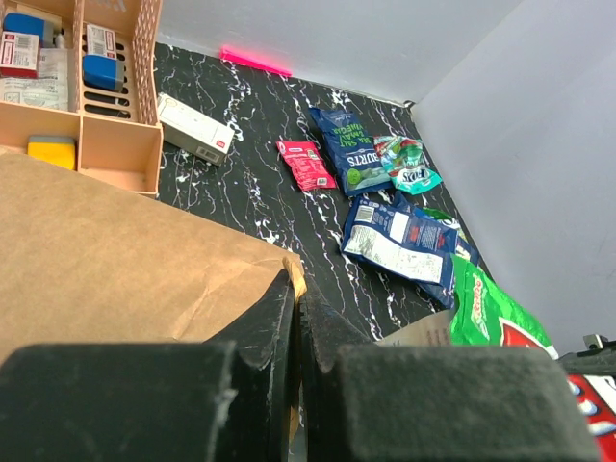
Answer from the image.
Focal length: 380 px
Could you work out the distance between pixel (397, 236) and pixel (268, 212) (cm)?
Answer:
23.1cm
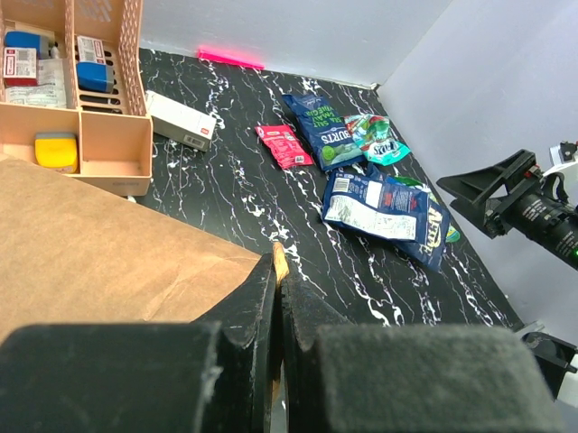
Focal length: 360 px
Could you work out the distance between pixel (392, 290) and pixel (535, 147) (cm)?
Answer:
45.3cm
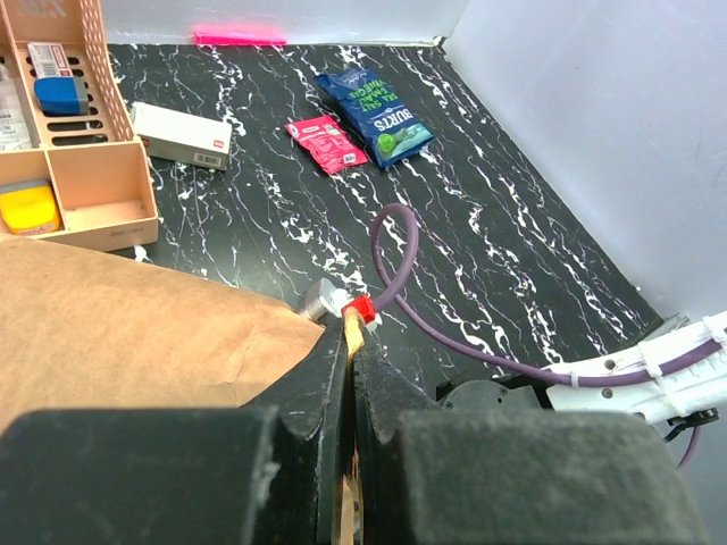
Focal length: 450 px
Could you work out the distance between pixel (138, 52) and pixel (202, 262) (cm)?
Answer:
36.6cm
